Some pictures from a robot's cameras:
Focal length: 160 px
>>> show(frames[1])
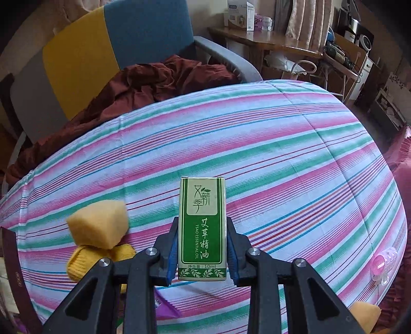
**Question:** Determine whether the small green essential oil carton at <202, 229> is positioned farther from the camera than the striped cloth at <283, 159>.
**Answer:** No.

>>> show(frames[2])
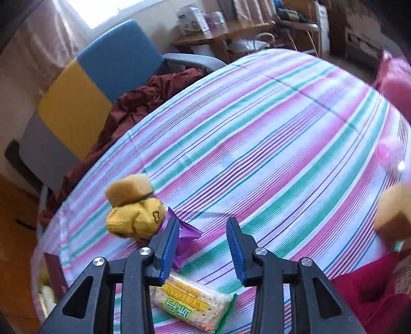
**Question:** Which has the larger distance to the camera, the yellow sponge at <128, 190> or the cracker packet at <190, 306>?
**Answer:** The yellow sponge.

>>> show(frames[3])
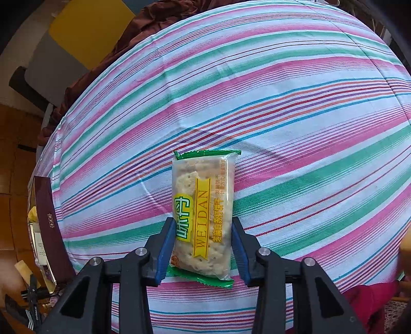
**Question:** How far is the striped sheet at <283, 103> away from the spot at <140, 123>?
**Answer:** Approx. 169 millimeters.

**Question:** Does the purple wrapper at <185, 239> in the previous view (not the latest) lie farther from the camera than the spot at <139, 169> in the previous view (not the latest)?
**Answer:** No.

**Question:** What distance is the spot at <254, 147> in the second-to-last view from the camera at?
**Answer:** Approx. 209 millimeters.

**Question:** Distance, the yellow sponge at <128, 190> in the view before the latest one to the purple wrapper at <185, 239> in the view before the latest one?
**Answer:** Approx. 93 millimeters.

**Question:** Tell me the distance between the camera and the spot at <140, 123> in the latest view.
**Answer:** Approx. 183 millimeters.

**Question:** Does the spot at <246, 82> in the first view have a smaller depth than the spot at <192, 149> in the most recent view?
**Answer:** No.

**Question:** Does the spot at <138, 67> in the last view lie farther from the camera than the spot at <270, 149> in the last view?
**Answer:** Yes.

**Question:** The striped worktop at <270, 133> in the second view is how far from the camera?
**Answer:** Approx. 209 millimeters.

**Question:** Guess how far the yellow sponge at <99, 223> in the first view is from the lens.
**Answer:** Approx. 142 millimeters.

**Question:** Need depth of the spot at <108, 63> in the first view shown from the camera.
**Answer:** Approx. 508 millimeters.

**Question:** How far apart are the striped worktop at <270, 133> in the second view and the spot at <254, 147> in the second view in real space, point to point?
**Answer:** Approx. 34 millimeters.

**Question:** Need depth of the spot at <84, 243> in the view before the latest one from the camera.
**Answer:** Approx. 246 millimeters.

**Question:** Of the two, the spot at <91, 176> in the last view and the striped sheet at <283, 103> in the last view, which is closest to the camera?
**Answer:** The striped sheet at <283, 103> in the last view.

